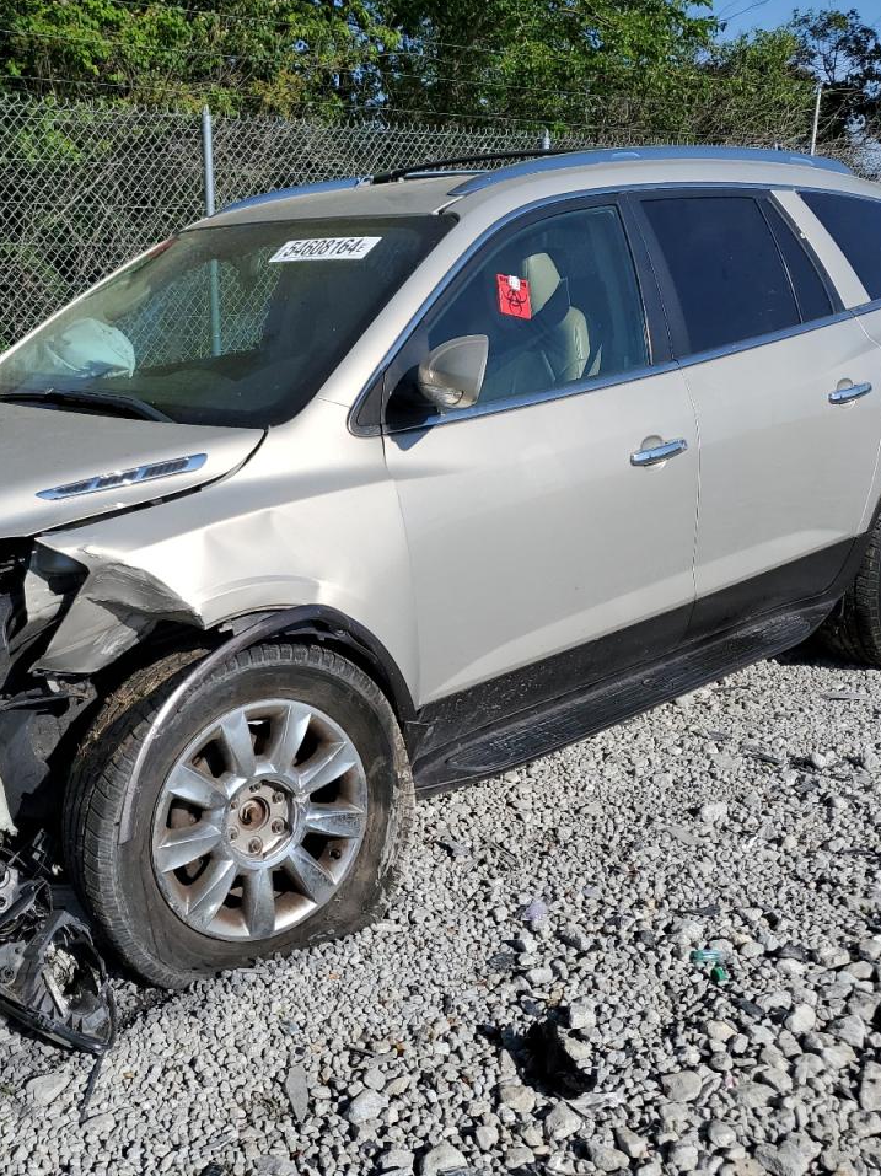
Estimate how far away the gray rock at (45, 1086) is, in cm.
280.7
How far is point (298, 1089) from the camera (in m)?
2.746
